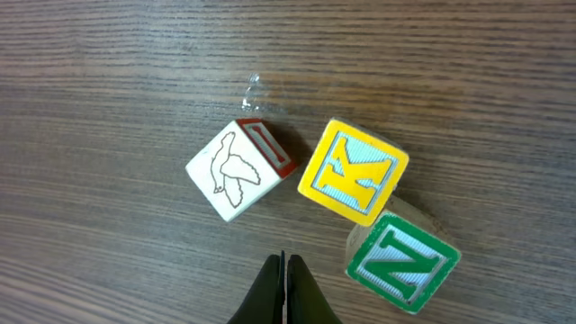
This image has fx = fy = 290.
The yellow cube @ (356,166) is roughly 2.9 centimeters across.
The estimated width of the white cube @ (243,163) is 3.8 centimeters.
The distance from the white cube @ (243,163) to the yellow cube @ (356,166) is 4.2 centimeters.
